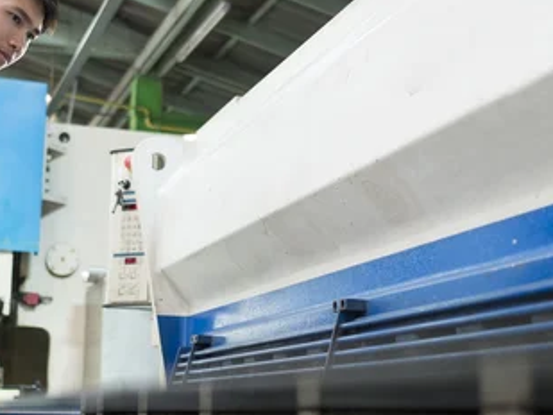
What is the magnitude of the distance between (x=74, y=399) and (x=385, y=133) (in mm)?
699

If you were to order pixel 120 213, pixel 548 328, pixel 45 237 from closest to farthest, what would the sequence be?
pixel 548 328, pixel 120 213, pixel 45 237

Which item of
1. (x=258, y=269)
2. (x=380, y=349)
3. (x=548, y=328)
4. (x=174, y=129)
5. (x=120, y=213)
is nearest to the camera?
(x=548, y=328)

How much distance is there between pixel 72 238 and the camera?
3.33 metres

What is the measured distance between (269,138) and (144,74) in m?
5.65

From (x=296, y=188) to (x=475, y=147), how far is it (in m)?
0.45

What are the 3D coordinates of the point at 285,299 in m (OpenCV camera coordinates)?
(0.02, 0.16, 1.58)

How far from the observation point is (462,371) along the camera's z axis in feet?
1.77

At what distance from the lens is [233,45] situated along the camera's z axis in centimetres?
673

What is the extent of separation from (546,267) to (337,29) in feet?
2.25

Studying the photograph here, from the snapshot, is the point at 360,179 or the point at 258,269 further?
the point at 258,269

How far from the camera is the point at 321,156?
53.9 inches

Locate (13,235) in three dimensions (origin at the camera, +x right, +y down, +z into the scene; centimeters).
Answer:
(-91, 10, 313)

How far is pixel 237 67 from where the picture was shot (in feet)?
23.0

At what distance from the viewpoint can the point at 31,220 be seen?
318 centimetres

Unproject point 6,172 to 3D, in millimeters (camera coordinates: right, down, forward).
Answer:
(-942, -122, 3158)

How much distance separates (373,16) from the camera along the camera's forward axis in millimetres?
1325

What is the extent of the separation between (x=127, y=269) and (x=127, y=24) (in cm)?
455

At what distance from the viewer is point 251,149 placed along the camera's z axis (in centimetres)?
164

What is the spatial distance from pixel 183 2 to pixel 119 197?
3.56 meters

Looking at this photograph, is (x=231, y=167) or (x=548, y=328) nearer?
(x=548, y=328)

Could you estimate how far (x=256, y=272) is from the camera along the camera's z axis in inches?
67.2
